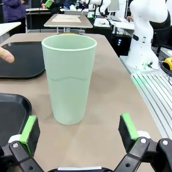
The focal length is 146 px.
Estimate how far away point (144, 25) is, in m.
0.699
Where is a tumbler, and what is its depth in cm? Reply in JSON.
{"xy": [68, 79], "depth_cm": 21.5}
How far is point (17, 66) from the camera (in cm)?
48.4
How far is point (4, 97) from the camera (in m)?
0.325
